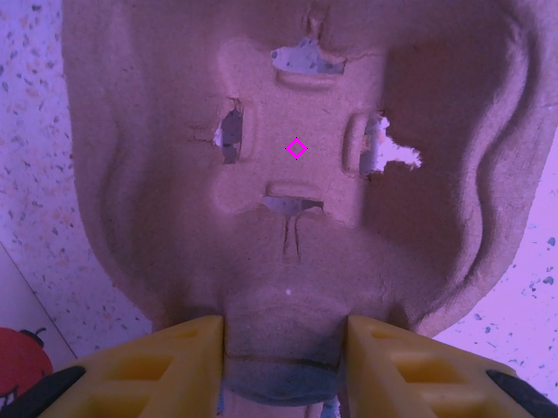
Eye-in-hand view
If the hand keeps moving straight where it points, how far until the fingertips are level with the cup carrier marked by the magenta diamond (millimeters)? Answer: 45 mm
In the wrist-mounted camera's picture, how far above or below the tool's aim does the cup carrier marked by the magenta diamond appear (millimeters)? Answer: Up: 38 mm
